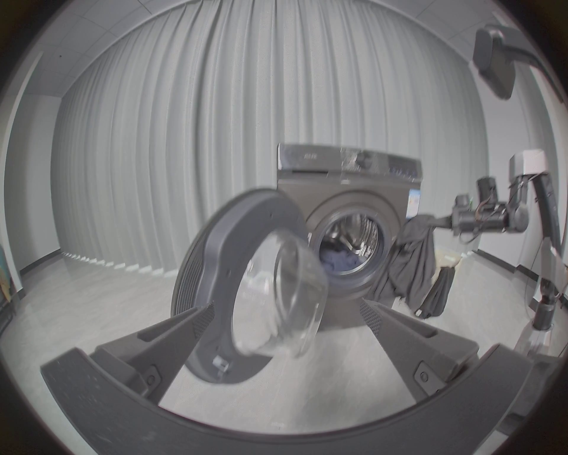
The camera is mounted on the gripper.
[request] what depth is pixel (273, 112) at
(Unit: cm) Format: JSON
[reply] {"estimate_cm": 87.5}
[request] what depth is pixel (343, 307) at
(Unit: cm) Format: JSON
[reply] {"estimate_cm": 64.1}
[request] what depth is pixel (291, 179) at
(Unit: cm) Format: JSON
[reply] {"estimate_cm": 50.1}
[request] what depth is pixel (354, 236) at
(Unit: cm) Format: JSON
[reply] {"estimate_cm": 87.6}
[request] what depth is pixel (179, 104) at
(Unit: cm) Format: JSON
[reply] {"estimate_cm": 79.8}
[request] what depth is pixel (190, 236) at
(Unit: cm) Format: JSON
[reply] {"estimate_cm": 103.8}
[request] Pixel (177, 237) — depth, in cm? Format: JSON
[reply] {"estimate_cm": 103.6}
